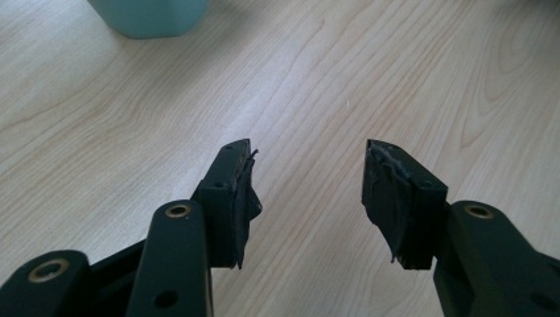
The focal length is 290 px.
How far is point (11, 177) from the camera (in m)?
0.149
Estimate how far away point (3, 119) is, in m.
0.157
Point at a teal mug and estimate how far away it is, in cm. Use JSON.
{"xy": [144, 19], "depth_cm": 16.3}
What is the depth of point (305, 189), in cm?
17.0
